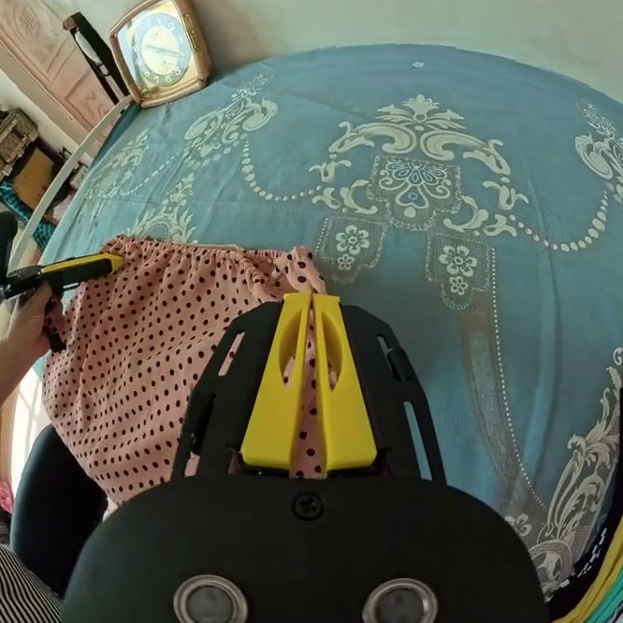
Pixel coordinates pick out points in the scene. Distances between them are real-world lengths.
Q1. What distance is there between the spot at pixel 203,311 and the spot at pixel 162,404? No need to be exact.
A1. 112 mm.

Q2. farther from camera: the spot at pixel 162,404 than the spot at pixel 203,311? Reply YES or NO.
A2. NO.

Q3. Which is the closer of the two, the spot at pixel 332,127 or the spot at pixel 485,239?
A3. The spot at pixel 485,239.

